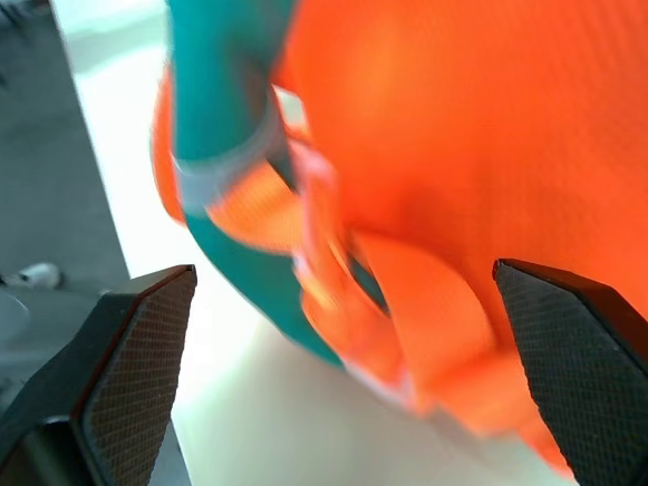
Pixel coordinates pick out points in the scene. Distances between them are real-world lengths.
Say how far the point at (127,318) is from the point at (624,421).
Around 76 mm.
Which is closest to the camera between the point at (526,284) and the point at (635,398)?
The point at (635,398).
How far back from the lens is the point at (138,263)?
Around 255 mm.
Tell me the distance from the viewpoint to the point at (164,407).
Around 81 mm.
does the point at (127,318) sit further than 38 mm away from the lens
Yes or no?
Yes.
